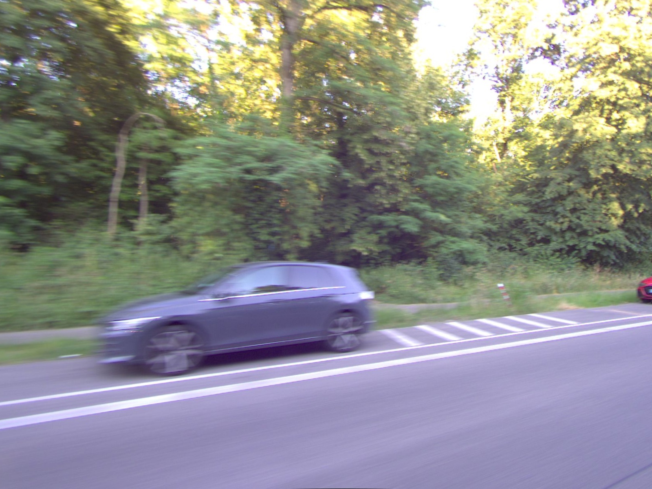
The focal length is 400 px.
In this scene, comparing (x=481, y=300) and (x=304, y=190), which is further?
(x=304, y=190)

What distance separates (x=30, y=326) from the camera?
901 cm

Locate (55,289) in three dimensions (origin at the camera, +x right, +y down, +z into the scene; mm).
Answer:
(-6655, 1072, 10210)

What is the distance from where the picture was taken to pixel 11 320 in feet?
29.8

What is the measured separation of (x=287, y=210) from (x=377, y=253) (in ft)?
18.4

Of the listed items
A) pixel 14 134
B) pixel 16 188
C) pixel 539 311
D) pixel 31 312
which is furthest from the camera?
pixel 16 188

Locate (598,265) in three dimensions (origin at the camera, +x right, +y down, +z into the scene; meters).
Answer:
(16.52, 1.25, 23.52)

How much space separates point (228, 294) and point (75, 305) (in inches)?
239

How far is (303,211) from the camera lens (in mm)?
14819

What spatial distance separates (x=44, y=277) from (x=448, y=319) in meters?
9.82

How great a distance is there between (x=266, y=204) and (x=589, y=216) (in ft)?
60.1

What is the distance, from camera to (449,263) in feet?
56.8

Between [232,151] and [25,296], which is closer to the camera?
[25,296]

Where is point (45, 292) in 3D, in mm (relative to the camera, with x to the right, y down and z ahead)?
(-6489, 1075, 9620)

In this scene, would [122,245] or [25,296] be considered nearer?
[25,296]

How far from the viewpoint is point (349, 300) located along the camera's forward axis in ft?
21.8

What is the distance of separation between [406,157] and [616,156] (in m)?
11.2

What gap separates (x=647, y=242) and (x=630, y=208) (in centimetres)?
305

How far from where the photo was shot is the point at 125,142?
15708 mm

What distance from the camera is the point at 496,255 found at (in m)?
22.3

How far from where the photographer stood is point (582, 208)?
22.1 meters

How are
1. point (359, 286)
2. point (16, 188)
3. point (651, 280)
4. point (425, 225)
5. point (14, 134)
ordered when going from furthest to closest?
point (425, 225)
point (16, 188)
point (651, 280)
point (14, 134)
point (359, 286)

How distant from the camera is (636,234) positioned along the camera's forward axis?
2315cm
